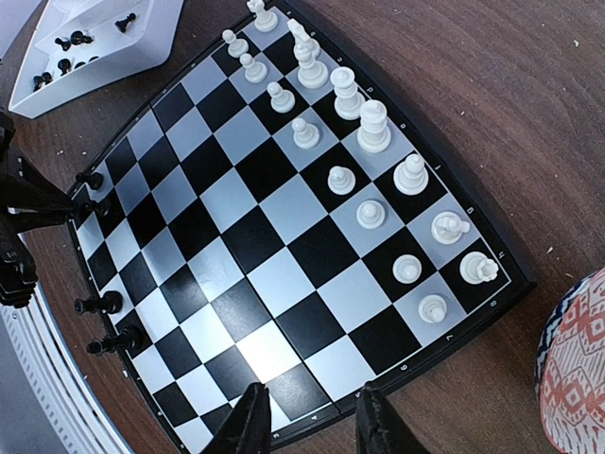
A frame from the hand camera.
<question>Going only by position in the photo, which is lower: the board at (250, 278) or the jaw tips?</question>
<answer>The jaw tips.</answer>
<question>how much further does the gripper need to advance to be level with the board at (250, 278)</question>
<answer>10.1 centimetres.</answer>
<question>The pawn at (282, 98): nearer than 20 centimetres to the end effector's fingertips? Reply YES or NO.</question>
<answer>YES.</answer>
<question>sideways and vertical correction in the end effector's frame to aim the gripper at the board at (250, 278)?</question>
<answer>3.7 centimetres to the left / 2.1 centimetres down.</answer>
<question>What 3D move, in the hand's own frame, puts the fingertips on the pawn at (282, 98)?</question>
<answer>1.8 centimetres to the left / 8.3 centimetres up / 14.5 centimetres forward.</answer>
